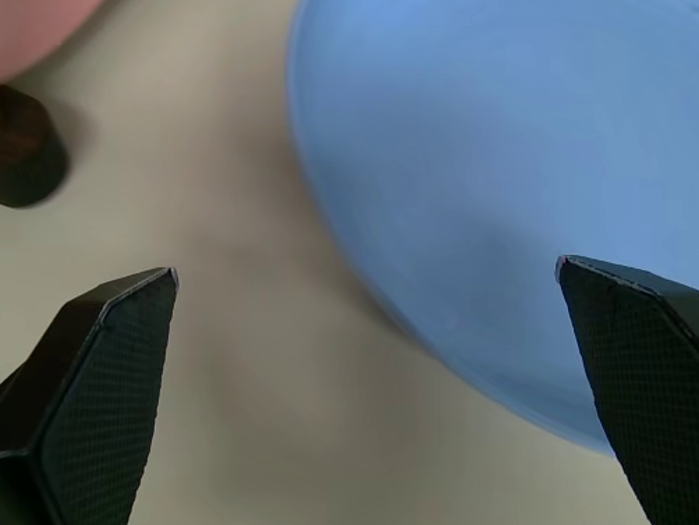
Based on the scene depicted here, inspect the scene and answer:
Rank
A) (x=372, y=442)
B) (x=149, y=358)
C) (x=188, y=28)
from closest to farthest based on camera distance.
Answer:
1. (x=149, y=358)
2. (x=372, y=442)
3. (x=188, y=28)

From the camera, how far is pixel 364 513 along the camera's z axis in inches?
4.66

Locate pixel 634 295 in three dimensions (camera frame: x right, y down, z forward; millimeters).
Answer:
(41, 5, 81)

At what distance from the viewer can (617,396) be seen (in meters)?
0.086

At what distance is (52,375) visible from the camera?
0.205ft

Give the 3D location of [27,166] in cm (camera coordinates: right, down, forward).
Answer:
(-8.1, -2.4, 13.3)

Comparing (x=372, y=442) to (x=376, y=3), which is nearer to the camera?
(x=372, y=442)

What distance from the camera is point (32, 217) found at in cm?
14.2

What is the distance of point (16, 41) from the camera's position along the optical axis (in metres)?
0.139

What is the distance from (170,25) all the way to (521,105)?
0.115 m

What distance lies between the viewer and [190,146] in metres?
0.154

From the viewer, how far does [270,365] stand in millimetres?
129

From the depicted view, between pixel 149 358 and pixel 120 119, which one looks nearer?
pixel 149 358

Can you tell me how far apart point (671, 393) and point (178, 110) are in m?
0.139

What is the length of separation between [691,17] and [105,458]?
9.31 inches

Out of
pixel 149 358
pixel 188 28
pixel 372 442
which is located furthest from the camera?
pixel 188 28

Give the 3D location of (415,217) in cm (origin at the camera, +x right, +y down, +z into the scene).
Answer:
(1.8, -1.2, 14.9)

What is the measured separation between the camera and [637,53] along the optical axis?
0.193m

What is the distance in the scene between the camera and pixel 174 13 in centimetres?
17.3

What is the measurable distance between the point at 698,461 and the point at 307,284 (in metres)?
0.089

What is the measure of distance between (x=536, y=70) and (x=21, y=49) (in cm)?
15.5

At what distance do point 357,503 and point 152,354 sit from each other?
0.060 metres
